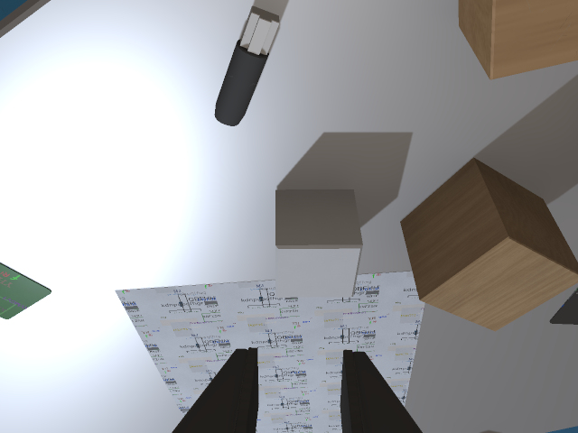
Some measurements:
> Is the plug at (246, 66) farther from the camera than the block at (316, 243), or is it the other way around?
the block
> Check whether the distance from the camera to the point at (358, 70) exceeds 45 cm. Write 1 for yes and 0 for no.
0
> What's the camera's distance to the point at (201, 223)? Round it.
29 cm
